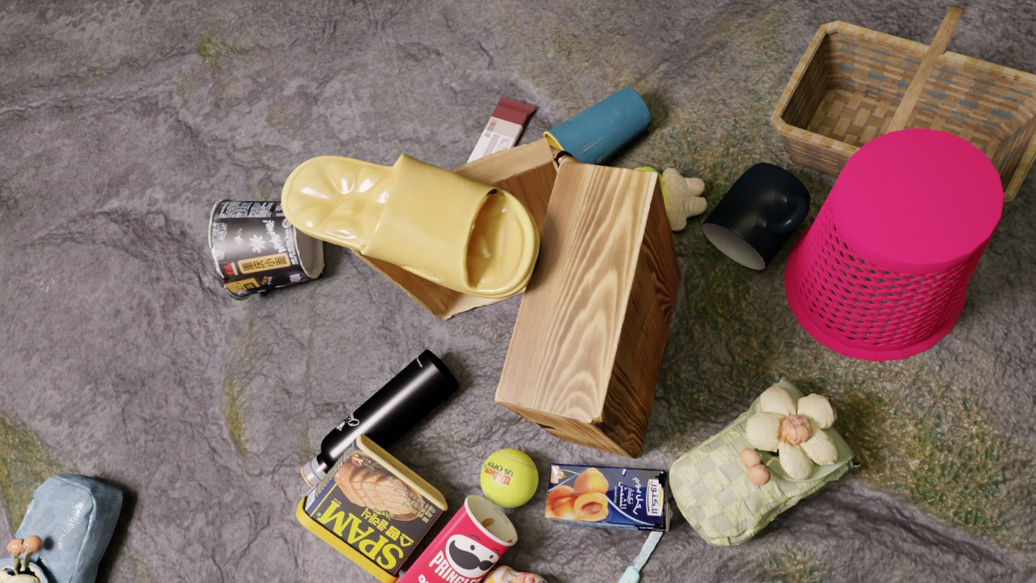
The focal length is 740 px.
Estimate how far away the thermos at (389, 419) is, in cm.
90.3
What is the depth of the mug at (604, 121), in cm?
93.8
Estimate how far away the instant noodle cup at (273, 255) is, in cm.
99.1
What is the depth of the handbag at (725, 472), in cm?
74.6
